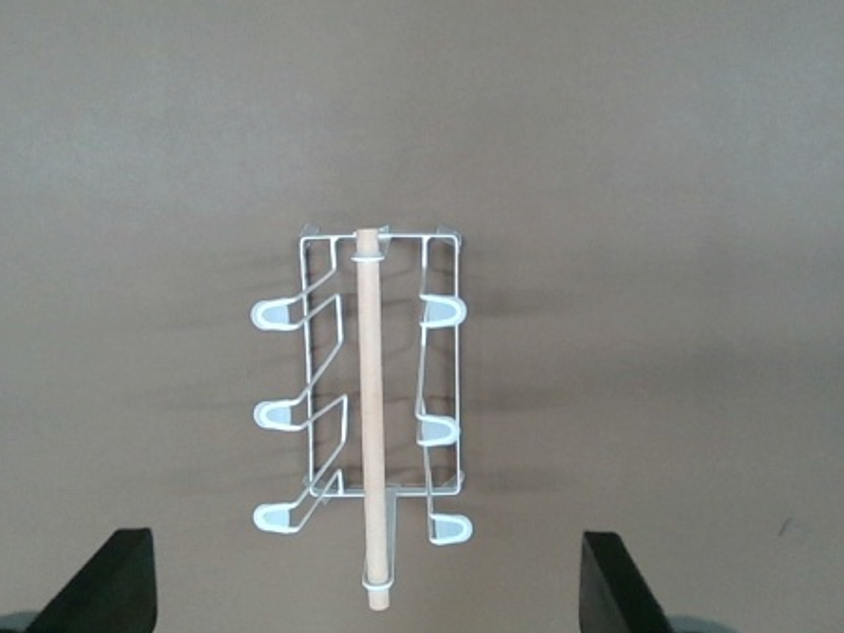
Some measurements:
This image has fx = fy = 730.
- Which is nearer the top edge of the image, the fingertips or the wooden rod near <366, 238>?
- the wooden rod near <366, 238>
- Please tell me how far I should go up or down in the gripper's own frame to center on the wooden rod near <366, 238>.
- up: 7.6 centimetres
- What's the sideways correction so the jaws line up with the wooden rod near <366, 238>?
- left: 1.8 centimetres
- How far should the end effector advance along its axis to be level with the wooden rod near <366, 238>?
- 28.0 centimetres
